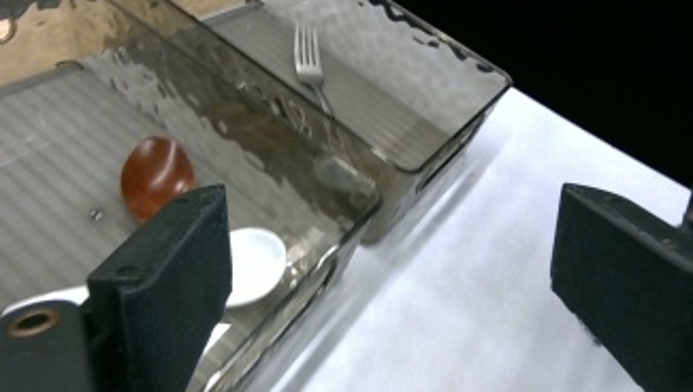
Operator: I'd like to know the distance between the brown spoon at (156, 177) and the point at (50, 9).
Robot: I'd say 0.15 m.
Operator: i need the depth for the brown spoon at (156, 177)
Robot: Looks like 0.27 m.
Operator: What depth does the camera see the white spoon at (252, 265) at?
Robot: Depth: 0.25 m.
